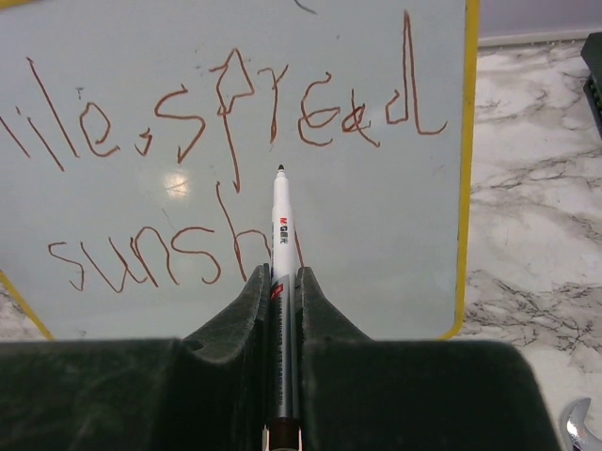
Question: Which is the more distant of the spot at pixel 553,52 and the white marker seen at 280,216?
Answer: It's the spot at pixel 553,52.

